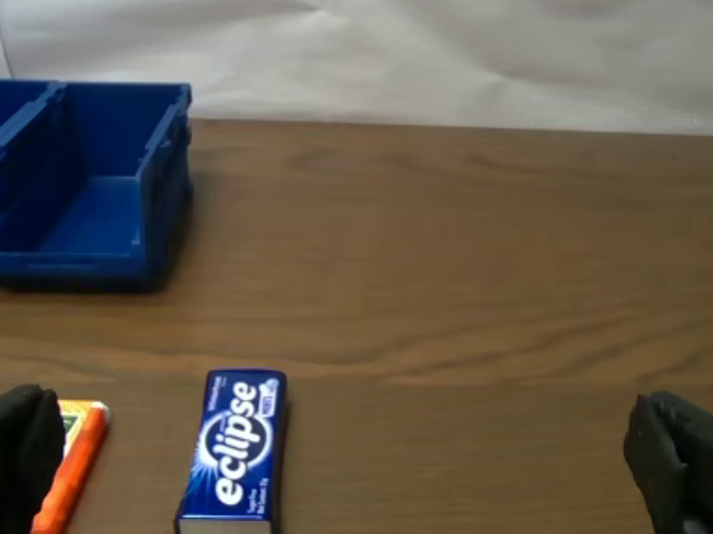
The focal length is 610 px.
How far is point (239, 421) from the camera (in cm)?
26.7
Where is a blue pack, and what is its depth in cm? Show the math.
Position in the image: (231, 493)
Opposite edges: (195, 449), (279, 455)
Size in pixels = √((279 - 195)² + (455 - 449)²) = 84 px
True size ≈ 3.5 cm
Distance = focal length × true size / size in pixels = 610 × 3.5 / 84 = 25.4 cm
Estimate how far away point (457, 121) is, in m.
0.619
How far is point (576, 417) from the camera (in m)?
0.310
